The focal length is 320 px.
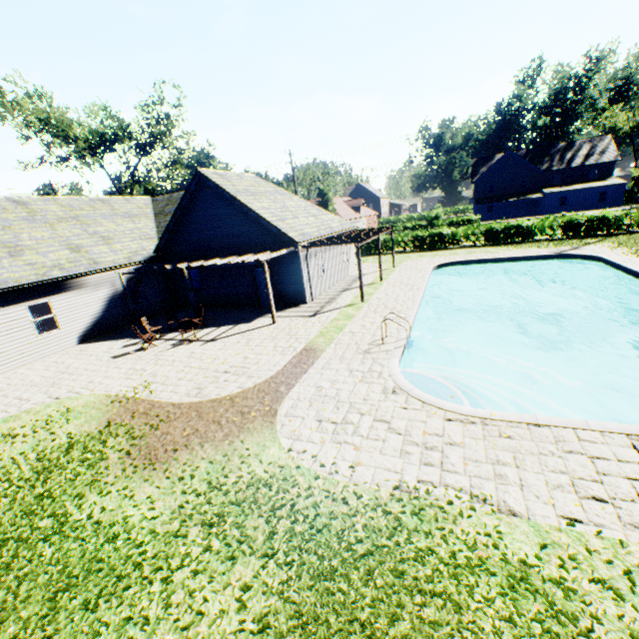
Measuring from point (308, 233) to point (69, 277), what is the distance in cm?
1228

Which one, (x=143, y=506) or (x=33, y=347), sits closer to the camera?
(x=143, y=506)

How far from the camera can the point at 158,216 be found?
77.8ft

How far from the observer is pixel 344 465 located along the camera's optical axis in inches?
241

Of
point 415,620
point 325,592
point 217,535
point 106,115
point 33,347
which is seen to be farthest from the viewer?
point 106,115

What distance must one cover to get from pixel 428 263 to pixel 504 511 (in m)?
22.4

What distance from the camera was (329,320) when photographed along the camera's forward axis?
47.9ft

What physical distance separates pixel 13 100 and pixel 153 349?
32.3 meters

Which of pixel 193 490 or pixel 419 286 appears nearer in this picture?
pixel 193 490

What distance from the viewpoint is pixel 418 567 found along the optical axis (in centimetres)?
424

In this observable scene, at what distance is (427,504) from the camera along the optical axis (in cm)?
510

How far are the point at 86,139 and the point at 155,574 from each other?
41.4m

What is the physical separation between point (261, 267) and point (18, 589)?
50.4ft

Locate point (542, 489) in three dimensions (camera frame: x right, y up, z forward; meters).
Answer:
(3.55, -2.71, 5.08)

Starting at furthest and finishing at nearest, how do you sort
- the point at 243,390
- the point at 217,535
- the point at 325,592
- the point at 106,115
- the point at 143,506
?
the point at 106,115 → the point at 243,390 → the point at 143,506 → the point at 217,535 → the point at 325,592

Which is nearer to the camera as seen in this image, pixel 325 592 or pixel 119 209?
pixel 325 592

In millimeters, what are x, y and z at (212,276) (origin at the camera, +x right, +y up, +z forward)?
(-6661, 2695, 19828)

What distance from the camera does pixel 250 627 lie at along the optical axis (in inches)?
149

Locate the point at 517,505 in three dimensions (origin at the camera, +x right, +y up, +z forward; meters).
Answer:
(3.03, -2.84, 4.88)

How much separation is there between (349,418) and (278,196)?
17418mm

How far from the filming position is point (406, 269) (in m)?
24.0

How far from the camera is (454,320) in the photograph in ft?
65.5

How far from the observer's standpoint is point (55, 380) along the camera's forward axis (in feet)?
39.7
